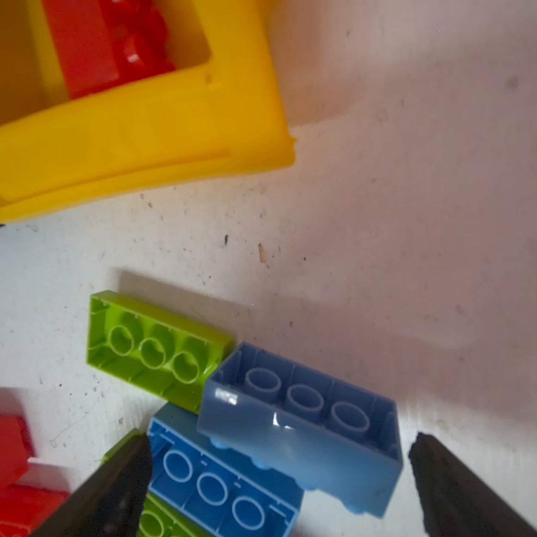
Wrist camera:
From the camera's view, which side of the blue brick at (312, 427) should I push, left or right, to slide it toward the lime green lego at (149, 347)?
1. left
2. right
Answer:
2. right
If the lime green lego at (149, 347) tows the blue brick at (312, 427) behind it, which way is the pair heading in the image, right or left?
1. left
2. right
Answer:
1. left
